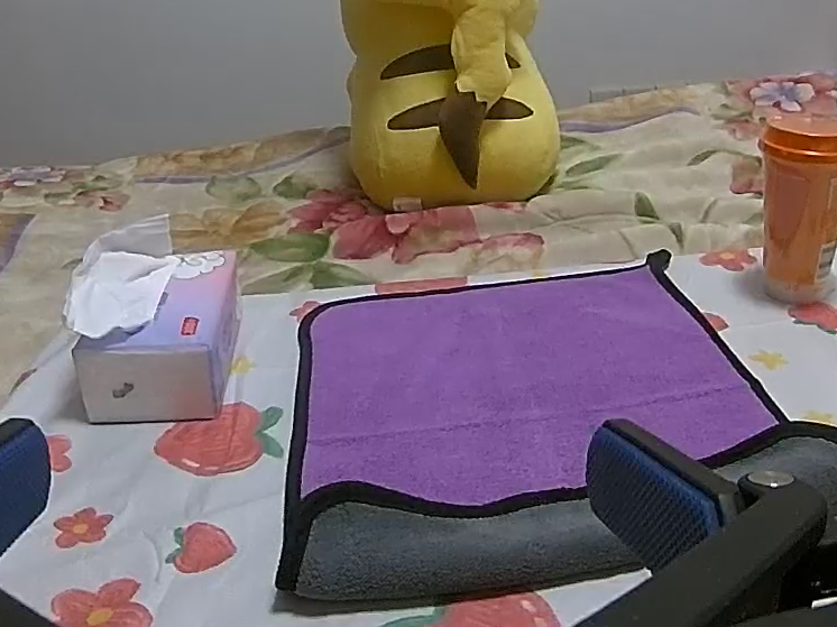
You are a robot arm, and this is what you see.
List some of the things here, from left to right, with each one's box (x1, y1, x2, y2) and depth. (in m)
tissue box: [73, 252, 238, 423]; 0.508 m
purple towel: [287, 255, 781, 514]; 0.507 m

